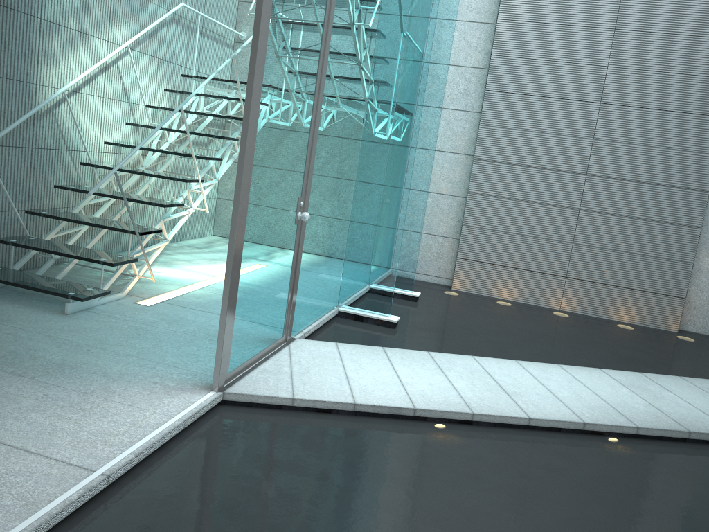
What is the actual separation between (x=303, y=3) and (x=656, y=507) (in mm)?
2510

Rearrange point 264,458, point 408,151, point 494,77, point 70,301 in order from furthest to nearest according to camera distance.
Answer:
point 494,77 > point 408,151 > point 70,301 > point 264,458

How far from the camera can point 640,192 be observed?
530 cm

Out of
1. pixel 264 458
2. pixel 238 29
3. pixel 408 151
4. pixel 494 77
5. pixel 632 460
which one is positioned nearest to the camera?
pixel 264 458

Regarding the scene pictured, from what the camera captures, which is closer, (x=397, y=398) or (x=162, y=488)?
(x=162, y=488)

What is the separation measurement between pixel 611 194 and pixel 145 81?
4060mm

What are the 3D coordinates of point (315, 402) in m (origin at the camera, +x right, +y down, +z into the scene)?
(-0.17, 0.68, 2.64)

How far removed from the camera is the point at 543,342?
172 inches

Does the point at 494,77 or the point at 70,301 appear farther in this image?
the point at 494,77

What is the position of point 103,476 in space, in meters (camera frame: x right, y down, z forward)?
(-0.76, 0.70, 1.85)

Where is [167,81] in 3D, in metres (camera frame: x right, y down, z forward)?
(-1.61, -1.41, 5.28)

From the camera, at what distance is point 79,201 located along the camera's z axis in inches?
176

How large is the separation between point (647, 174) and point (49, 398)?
486 centimetres

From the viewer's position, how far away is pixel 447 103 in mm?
5822

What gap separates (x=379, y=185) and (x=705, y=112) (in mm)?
3006

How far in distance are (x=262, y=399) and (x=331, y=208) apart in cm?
145

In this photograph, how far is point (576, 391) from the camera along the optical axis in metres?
3.25

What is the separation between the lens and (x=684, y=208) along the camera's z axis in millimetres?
5229

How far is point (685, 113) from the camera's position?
5.16 m

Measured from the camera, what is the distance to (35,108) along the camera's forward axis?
3.80m

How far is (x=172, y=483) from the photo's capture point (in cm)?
197

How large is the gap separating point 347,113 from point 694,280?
3.67m

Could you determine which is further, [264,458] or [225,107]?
[225,107]
